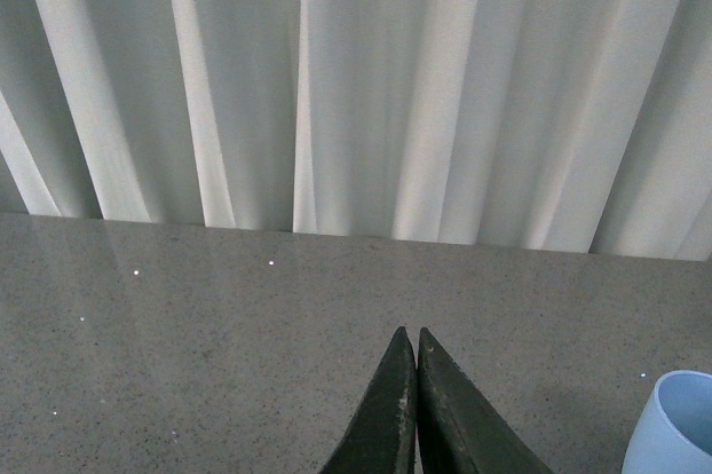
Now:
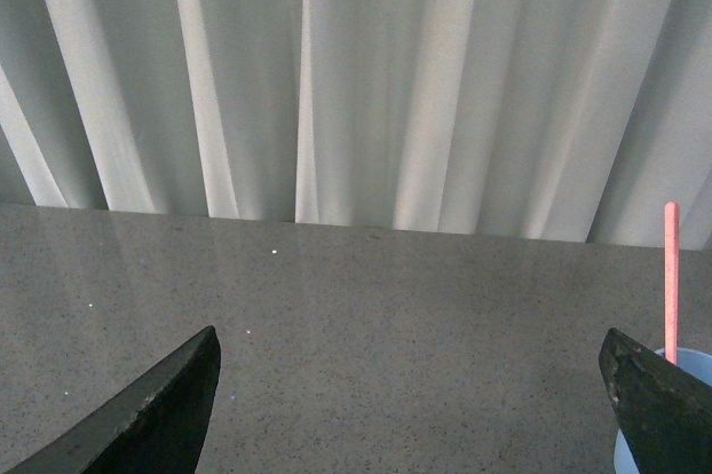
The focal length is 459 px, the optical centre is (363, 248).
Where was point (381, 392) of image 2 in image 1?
hidden
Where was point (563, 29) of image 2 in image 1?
[567, 37]
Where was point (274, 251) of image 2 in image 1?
[271, 262]
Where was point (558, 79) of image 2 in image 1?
[561, 88]
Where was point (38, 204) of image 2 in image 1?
[31, 213]
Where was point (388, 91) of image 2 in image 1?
[388, 99]
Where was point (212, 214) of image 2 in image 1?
[208, 223]
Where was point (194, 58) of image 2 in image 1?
[189, 66]
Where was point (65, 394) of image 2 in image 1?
[54, 414]
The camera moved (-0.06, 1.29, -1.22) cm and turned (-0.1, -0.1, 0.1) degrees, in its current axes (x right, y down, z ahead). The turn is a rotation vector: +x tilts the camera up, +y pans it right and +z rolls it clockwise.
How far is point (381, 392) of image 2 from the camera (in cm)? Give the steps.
Same point in image 1: hidden, so can't triangulate
Depth ≈ 42.4 cm
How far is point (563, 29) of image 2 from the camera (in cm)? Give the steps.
Same point in image 1: (567, 37)
Lens distortion: small
With the camera's turn undone = (567, 37) rotated by (0.1, 0.1, -0.1) degrees = (568, 36)
Parallax in y = 36 - 29 = 7 px, too small to triangulate
Depth ≈ 52.6 cm
